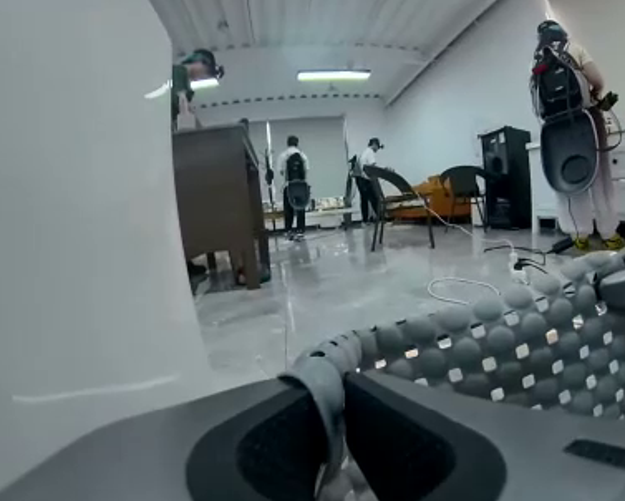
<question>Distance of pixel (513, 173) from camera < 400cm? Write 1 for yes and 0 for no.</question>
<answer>1</answer>
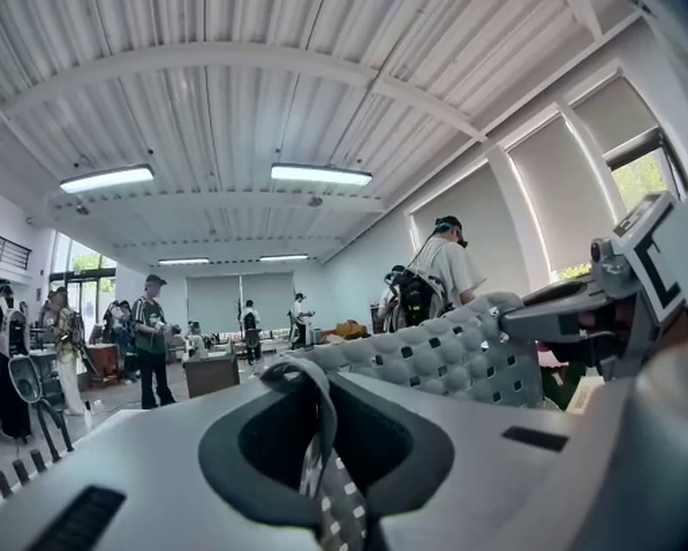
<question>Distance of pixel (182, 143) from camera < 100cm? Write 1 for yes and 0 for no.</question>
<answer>0</answer>
